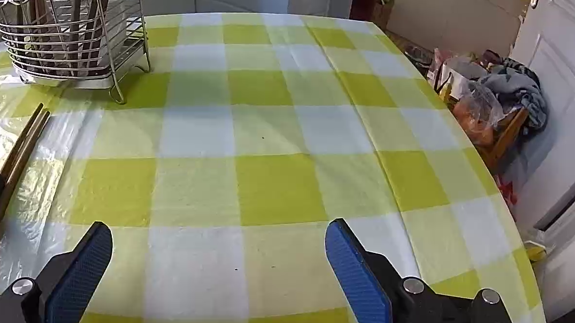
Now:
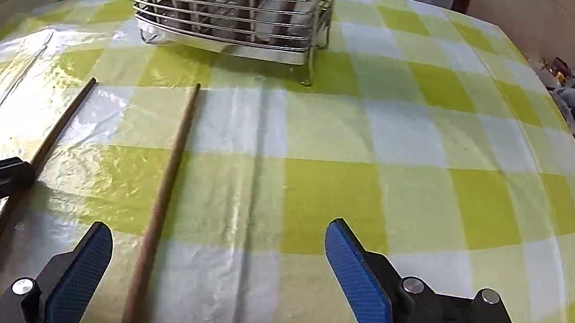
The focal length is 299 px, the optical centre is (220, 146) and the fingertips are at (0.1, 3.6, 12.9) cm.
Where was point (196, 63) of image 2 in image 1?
[52, 96]
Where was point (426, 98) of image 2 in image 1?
[233, 99]
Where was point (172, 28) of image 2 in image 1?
[31, 72]
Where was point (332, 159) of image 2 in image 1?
[120, 158]
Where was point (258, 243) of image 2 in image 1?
[55, 218]
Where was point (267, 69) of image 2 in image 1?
[96, 95]
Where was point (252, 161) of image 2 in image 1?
[63, 164]
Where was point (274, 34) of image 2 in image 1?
[87, 67]
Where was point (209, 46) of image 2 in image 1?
[52, 83]
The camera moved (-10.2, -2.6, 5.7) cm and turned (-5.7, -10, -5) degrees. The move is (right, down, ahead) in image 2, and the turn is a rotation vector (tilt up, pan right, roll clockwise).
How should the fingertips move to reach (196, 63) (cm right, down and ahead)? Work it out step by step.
Same point in image 1: (52, 96)
Lens distortion: too large to triangulate
Depth ≈ 23.6 cm
Right of the camera ≈ -1.9 cm
Down from the camera ≈ -6.8 cm
From the fingertips = (right, down, depth) − fingertips = (-1.9, -6.8, 23.6) − (0.1, 3.6, 12.9) = (-2.0, -10.4, 10.7) cm
Is that point where the fingertips would close? no
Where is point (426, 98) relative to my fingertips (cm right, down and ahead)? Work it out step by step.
Same point in image 1: (233, 99)
Lens distortion: too large to triangulate
Depth ≈ 19.4 cm
Right of the camera ≈ 16.3 cm
Down from the camera ≈ -3.8 cm
From the fingertips = (right, down, depth) − fingertips = (16.3, -3.8, 19.4) − (0.1, 3.6, 12.9) = (16.2, -7.4, 6.5) cm
Is that point where the fingertips would close? no
